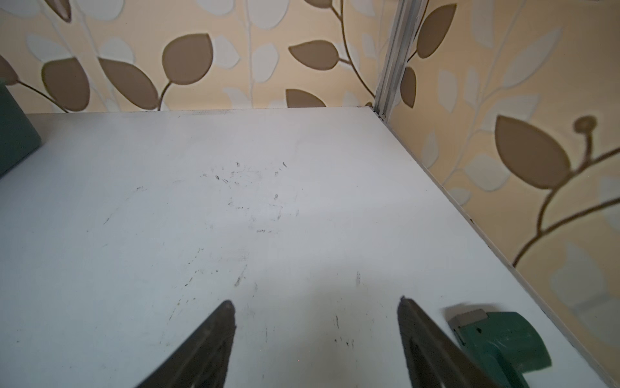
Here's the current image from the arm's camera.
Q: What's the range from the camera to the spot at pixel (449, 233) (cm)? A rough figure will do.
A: 27 cm, roughly.
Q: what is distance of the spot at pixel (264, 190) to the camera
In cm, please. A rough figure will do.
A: 30 cm.
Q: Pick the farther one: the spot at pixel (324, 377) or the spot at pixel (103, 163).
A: The spot at pixel (103, 163) is the more distant one.
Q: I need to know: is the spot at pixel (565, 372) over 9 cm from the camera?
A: yes
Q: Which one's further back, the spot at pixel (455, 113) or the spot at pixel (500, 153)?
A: The spot at pixel (455, 113) lies farther out.
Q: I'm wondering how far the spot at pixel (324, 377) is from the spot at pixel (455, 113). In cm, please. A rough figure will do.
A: About 40 cm.
